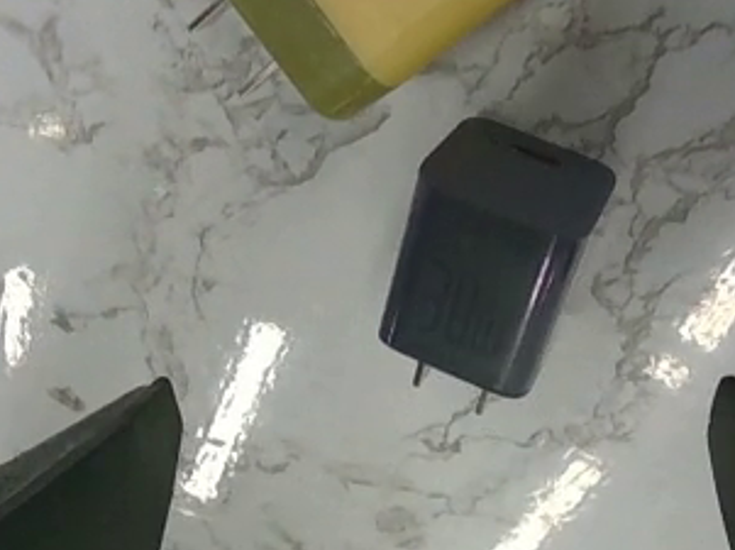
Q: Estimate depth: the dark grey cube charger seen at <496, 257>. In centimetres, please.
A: 14.4 centimetres, roughly.
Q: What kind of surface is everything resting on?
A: A glossy white surface with grey marble veining
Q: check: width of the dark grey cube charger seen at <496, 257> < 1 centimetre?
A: no
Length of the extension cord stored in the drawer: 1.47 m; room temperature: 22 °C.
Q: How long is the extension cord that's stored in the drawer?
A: 1.47 m
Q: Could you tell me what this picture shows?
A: A dark plug-in charger lies on a marbled surface between two dark gripper fingers, with part of a yellow and olive-green object with metal prongs at the top edge.
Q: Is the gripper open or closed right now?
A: The gripper is open, with its two fingers spread wide apart.
